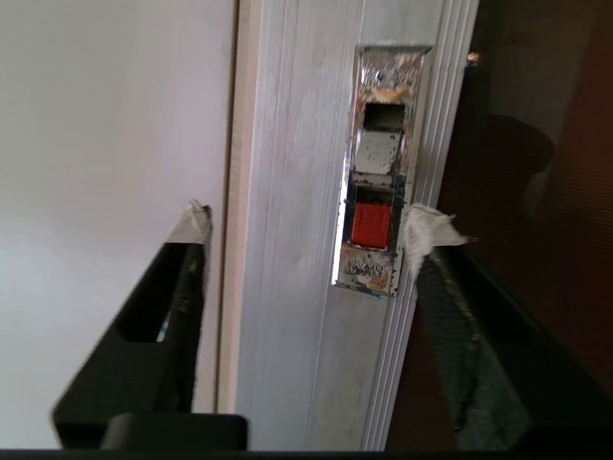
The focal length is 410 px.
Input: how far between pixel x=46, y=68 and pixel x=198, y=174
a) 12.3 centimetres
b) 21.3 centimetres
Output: b)
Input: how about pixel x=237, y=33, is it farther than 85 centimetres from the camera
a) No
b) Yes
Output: a)
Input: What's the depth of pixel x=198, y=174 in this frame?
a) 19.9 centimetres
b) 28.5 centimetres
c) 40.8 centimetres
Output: c)
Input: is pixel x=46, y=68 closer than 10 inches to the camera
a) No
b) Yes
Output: a)
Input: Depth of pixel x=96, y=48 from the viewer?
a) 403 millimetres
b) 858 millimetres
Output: a)
